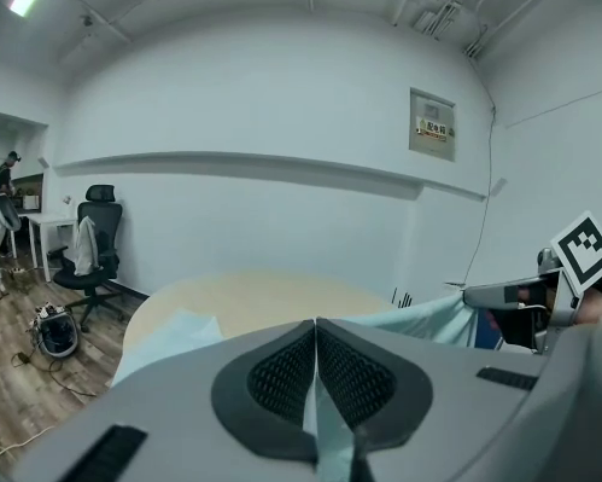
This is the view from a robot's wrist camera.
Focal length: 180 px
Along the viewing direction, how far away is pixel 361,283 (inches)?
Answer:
57.2 inches
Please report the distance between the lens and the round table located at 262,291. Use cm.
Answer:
77.8 centimetres
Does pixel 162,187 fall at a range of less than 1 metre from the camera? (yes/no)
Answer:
No
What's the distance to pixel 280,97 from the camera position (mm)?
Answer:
1102 millimetres
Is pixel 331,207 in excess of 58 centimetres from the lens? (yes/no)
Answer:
Yes
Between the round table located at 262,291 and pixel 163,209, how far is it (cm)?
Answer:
136.6 centimetres
